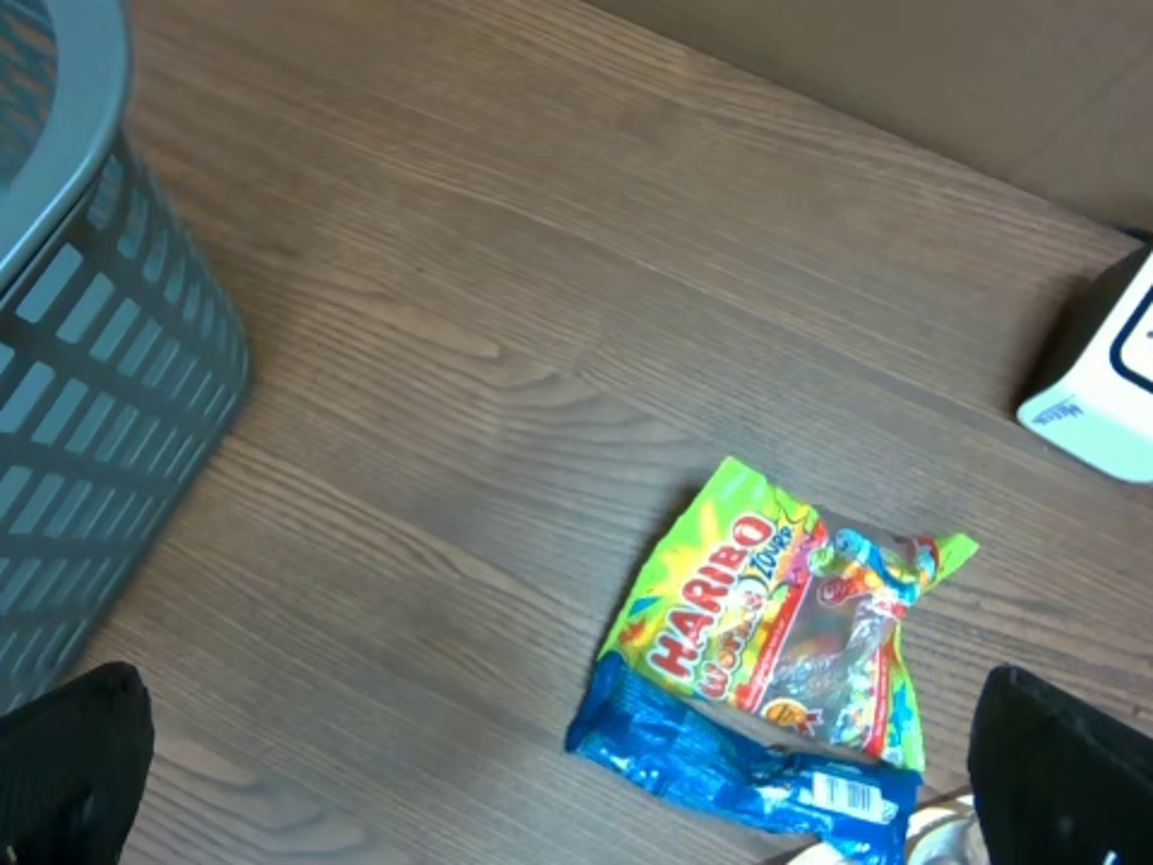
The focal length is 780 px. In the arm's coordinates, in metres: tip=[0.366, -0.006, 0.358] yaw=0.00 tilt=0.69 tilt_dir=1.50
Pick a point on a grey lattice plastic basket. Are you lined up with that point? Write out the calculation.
Grey lattice plastic basket: at (15, 359)
Spot straight below the gripper: (509, 635)
Error right in the image ≈ -0.157 m
Error up in the image ≈ 0.088 m
Image right, in the arm's axes = (cos(yaw), sin(yaw)) = (cos(0.00), sin(0.00)) = (1.000, 0.000)
Image up, in the arm's axes = (-sin(yaw), cos(yaw)) = (0.000, 1.000)
Move = error right × image right + error up × image up = -0.157 × (1.000, 0.000) + 0.088 × (0.000, 1.000) = (-0.157, 0.088) m
Goal = tip + move = (0.366, -0.006) + (-0.157, 0.088) = (0.209, 0.082) m
Length of the move = √((-0.157)² + 0.088²) = 0.180 m
Lined up (within 0.02 m)? 0.180 ≥ 0.02, so no
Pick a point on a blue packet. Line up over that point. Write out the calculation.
Blue packet: at (784, 791)
Spot straight below the gripper: (509, 635)
Error right in the image ≈ 0.143 m
Error up in the image ≈ -0.077 m
Image right, in the arm's axes = (cos(yaw), sin(yaw)) = (cos(0.00), sin(0.00)) = (1.000, 0.000)
Image up, in the arm's axes = (-sin(yaw), cos(yaw)) = (0.000, 1.000)
Move = error right × image right + error up × image up = 0.143 × (1.000, 0.000) + (-0.077) × (0.000, 1.000) = (0.143, -0.077) m
Goal = tip + move = (0.366, -0.006) + (0.143, -0.077) = (0.509, -0.083) m
Length of the move = √(0.143² + (-0.077)²) = 0.162 m
Lined up already (within 0.02 m)? 0.162 ≥ 0.02, so no
